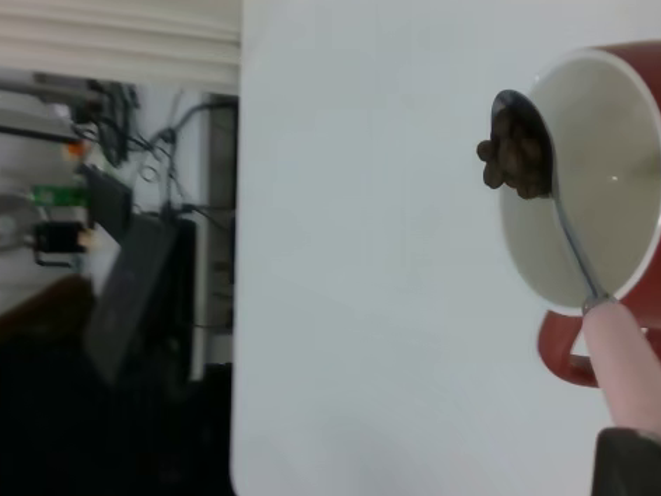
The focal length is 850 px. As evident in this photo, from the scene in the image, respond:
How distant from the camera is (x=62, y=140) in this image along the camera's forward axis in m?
1.639

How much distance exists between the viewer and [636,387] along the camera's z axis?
13.3cm

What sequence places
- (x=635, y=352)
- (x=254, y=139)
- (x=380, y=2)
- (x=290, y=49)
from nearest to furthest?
(x=635, y=352), (x=380, y=2), (x=290, y=49), (x=254, y=139)

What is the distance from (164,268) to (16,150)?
1634mm

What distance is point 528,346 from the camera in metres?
0.408

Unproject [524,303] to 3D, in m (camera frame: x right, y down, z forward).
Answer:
(0.094, 0.027, 0.412)

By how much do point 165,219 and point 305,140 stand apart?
0.693m

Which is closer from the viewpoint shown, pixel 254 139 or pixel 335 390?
pixel 335 390

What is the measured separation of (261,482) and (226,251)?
53.0 centimetres

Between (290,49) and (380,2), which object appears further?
(290,49)

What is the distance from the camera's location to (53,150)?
2644 millimetres

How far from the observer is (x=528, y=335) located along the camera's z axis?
16.05 inches

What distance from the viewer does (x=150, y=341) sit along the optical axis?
1.260 meters

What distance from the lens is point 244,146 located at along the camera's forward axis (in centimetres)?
80.7

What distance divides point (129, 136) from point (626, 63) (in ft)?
4.976

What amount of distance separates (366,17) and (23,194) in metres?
2.245

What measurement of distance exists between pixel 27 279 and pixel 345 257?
2.374 m

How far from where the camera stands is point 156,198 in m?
1.449

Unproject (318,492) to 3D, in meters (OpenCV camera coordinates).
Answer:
(-0.009, 0.186, 0.649)

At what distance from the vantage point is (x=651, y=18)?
0.336m

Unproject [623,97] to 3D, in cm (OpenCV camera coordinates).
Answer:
(8.5, -4.4, 24.7)

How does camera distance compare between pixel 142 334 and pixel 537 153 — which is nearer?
pixel 537 153

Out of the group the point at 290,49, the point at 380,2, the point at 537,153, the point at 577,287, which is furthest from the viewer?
the point at 290,49
